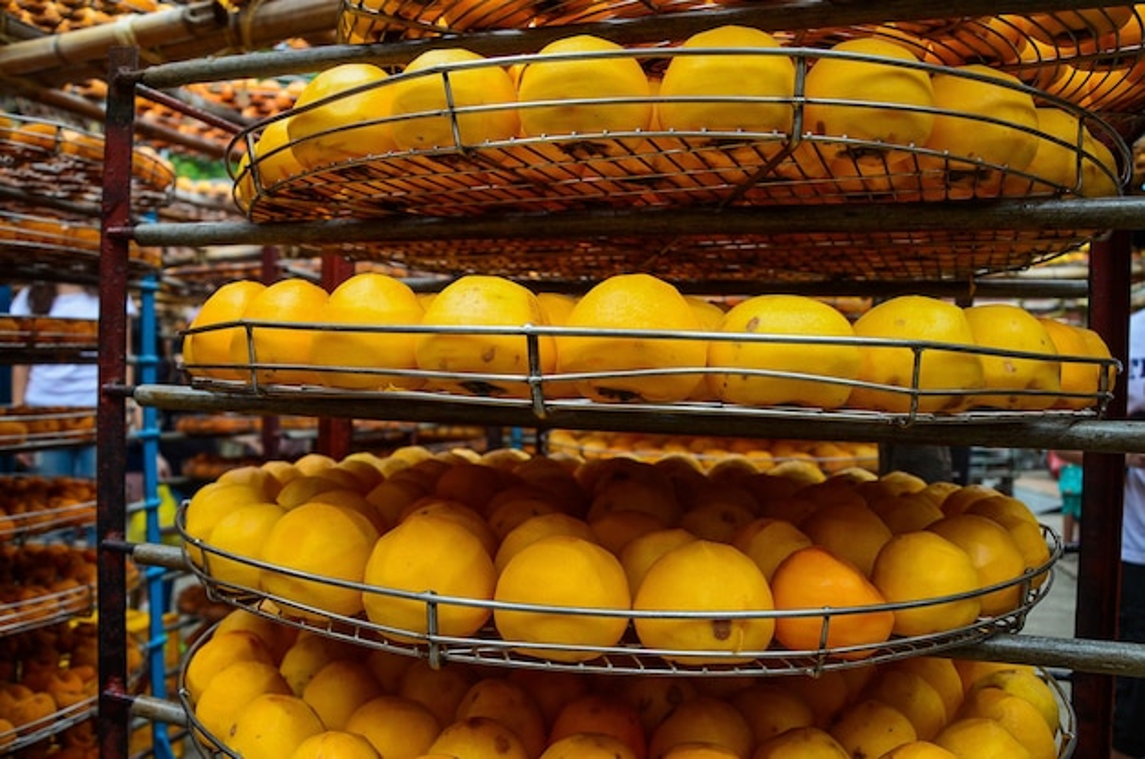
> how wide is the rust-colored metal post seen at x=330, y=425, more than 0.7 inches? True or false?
true
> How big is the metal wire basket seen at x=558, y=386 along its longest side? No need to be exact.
approximately 22 inches
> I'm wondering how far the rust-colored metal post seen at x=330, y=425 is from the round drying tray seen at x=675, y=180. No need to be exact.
approximately 23 inches
